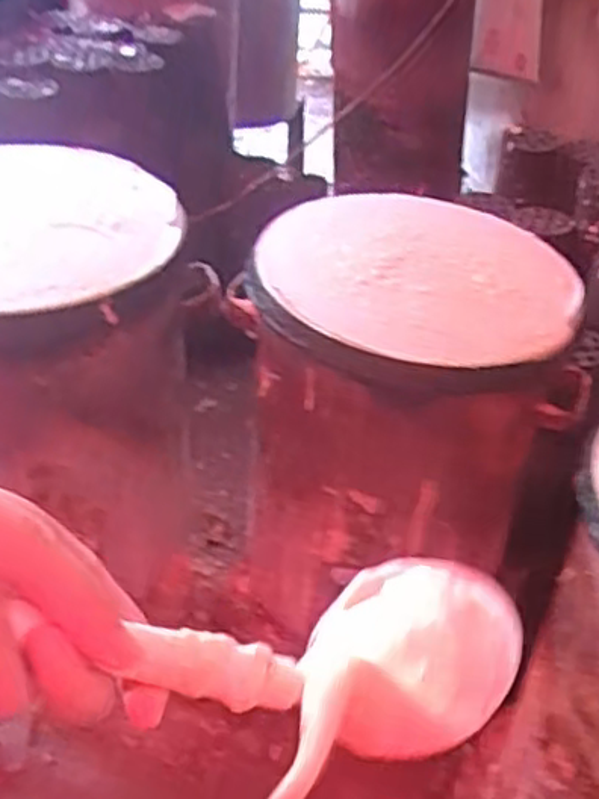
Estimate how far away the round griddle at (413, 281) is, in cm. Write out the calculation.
Endpoints: (253, 244), (572, 342)
True size ~ 39.3 cm
Size in the image = sqrt((572 - 253)**2 + (342 - 244)**2) = 334 px
Focal length ~ 900 px
Distance from the camera = focal length * true size / size in the image = 900 * 39.3 / 334 = 105.9 cm
